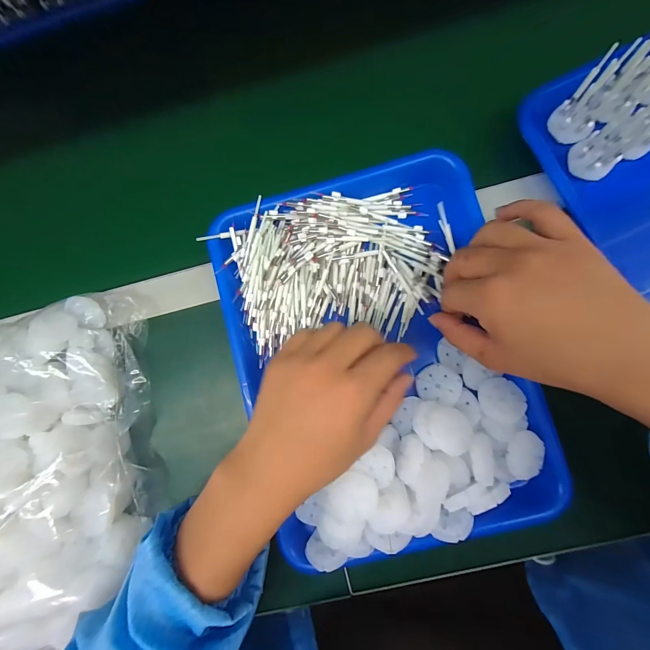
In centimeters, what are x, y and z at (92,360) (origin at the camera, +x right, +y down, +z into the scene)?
(-21.4, 3.2, 29.0)

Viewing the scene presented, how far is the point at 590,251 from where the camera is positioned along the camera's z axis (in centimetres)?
20.8

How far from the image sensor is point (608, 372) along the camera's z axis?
18.8 cm

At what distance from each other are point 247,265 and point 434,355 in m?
0.19

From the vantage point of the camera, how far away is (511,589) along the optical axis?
0.877ft

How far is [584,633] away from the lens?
0.717 feet

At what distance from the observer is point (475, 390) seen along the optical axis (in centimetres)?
27.6

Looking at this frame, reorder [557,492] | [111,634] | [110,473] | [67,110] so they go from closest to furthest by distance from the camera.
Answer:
[111,634]
[557,492]
[110,473]
[67,110]

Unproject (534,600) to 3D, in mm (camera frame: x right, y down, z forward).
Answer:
(166, 219, 251)

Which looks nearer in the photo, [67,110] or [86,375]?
[86,375]

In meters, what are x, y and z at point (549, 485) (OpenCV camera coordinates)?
(0.185, 0.132, 0.260)

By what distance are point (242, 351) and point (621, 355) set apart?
0.888 feet

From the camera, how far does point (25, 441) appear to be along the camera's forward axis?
286mm

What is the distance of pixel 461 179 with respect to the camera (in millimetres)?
285

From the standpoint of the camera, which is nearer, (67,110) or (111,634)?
(111,634)

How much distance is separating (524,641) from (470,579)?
6.3 cm

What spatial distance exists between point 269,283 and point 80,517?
265mm

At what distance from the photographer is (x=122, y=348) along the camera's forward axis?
1.017 feet

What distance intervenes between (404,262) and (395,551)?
24.1cm

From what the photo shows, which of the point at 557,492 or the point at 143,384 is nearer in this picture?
the point at 557,492

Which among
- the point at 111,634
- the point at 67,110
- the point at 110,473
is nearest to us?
the point at 111,634

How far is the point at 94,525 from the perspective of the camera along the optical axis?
27.7 cm

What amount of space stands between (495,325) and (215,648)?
279 millimetres
